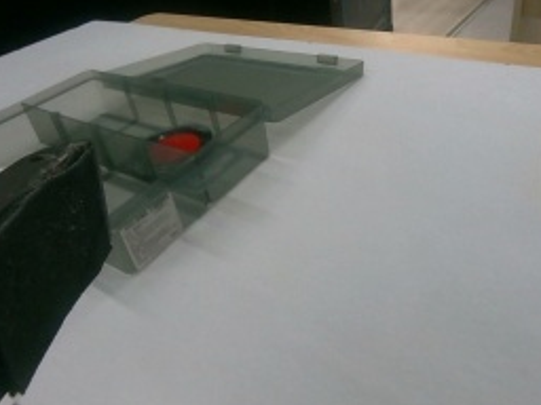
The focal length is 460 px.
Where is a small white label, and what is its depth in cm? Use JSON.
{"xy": [155, 230], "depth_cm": 24.7}
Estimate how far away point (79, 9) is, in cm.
93.7
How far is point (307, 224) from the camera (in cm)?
25.9
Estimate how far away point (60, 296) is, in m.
0.069
